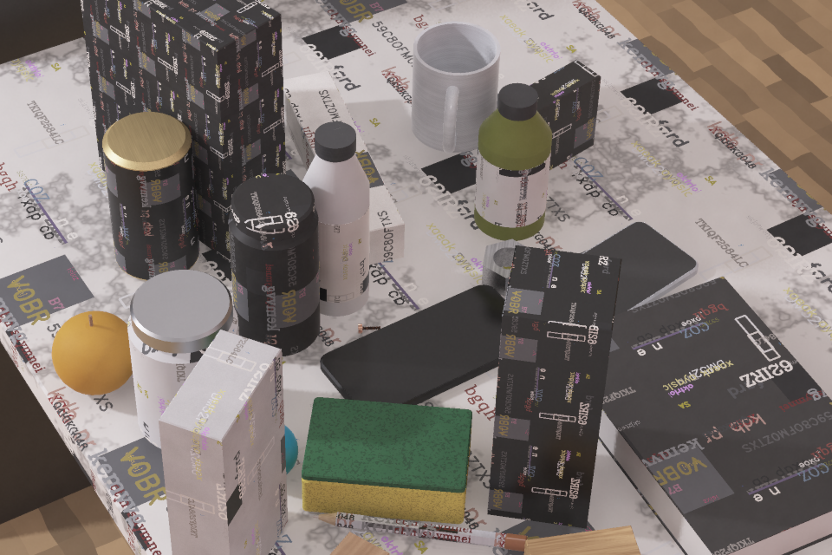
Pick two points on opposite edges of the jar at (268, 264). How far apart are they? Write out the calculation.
Physical span ≈ 6.2 cm
Opposite edges: (231, 265), (318, 264)
Span in the image = √((318 - 231)² + (265 - 264)²) = 87 px
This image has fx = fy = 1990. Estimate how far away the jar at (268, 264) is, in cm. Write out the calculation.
Distance = focal length × physical span / span in the image = 1990 × 6.2 / 87 = 141.8 cm
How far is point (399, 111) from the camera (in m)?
1.70
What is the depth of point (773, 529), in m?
1.34
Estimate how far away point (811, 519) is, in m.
1.35
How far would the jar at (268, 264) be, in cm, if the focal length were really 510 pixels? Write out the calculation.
Distance = focal length × physical span / span in the image = 510 × 6.2 / 87 = 36.3 cm
